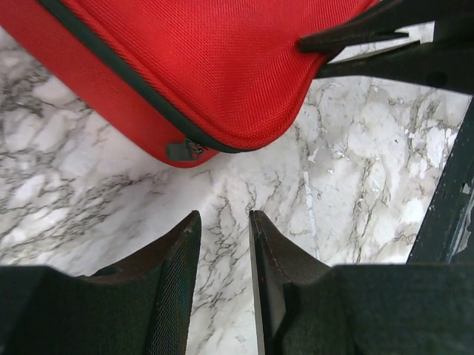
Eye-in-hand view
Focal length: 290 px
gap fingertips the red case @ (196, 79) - 69 mm
